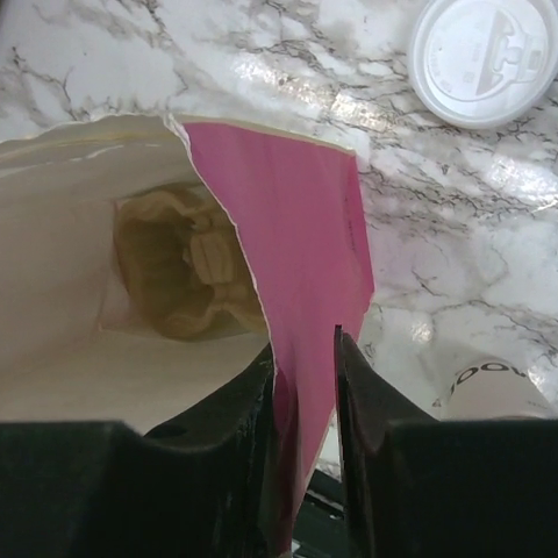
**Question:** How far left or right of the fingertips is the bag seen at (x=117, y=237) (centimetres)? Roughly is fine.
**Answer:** Left 14cm.

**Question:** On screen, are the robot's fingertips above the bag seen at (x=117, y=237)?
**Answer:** No.

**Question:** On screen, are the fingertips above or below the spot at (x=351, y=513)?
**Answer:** Above.

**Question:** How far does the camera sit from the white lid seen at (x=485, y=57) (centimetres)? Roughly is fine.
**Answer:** 29cm.

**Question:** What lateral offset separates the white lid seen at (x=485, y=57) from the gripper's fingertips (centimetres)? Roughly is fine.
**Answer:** Right 11cm.

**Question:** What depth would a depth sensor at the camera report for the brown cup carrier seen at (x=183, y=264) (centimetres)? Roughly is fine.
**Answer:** 33cm.

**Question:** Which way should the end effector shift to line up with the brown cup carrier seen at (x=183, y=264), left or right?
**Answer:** Left.

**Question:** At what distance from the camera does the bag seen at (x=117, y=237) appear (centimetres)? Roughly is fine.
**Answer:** 31cm.

